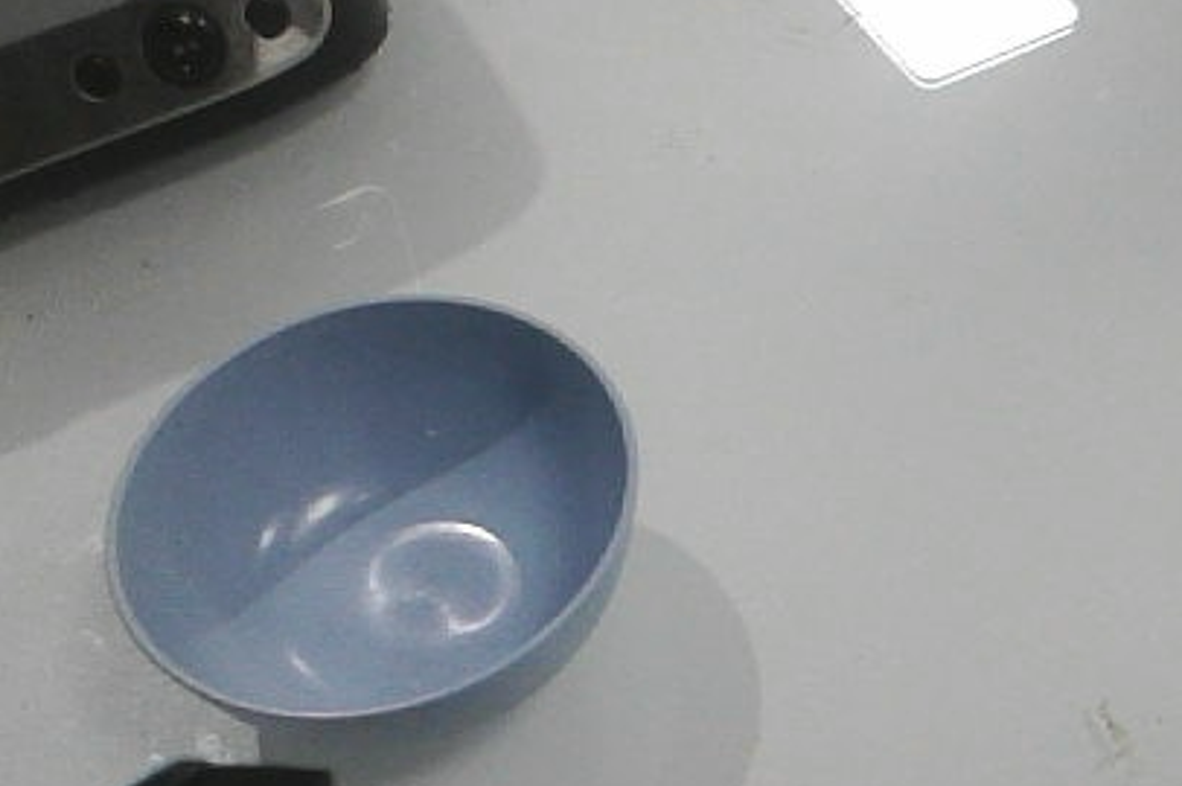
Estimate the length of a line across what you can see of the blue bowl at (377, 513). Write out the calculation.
True size ≈ 13.2 cm
Opposite edges: (114, 509), (630, 509)
Size in pixels = 630 - 114 = 516 px
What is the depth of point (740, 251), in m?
0.487
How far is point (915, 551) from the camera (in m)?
0.411
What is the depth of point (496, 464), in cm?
42.2
